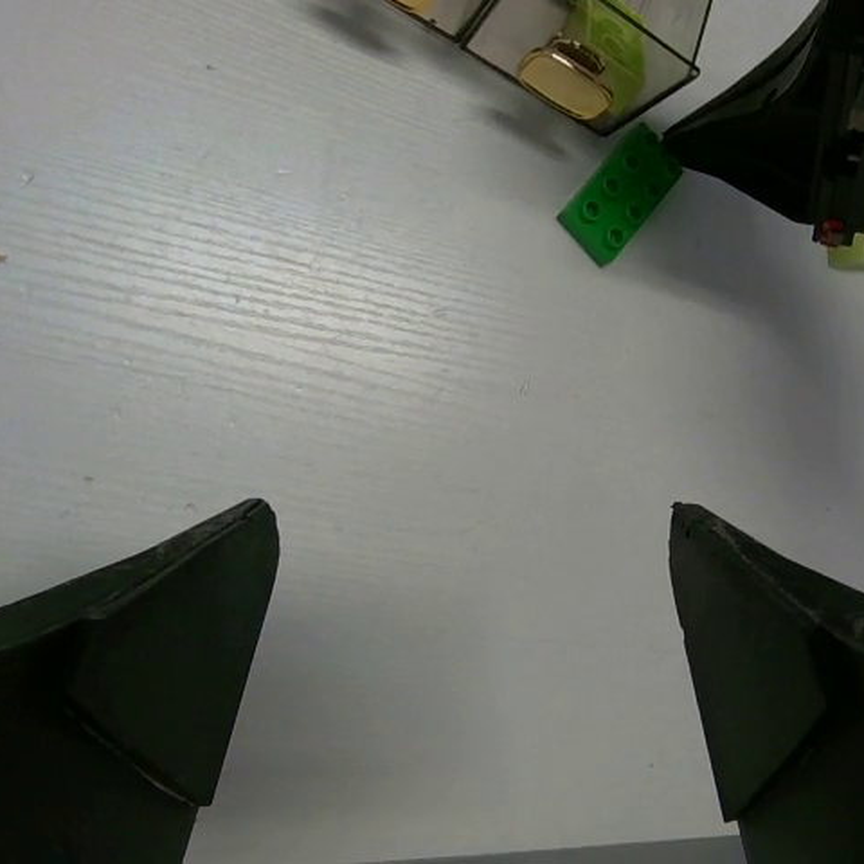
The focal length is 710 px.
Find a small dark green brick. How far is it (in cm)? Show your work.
Position in the image: (614, 202)
Endpoints: (596, 172), (648, 217)
Size in pixels = sqrt((648 - 596)**2 + (217 - 172)**2) = 69 px
True size ~ 3.2 cm
Depth = focal length * true size / size in pixels = 710 * 3.2 / 69 = 32.9 cm
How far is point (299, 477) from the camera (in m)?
0.272
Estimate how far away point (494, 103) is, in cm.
30.6
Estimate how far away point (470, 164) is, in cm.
30.2
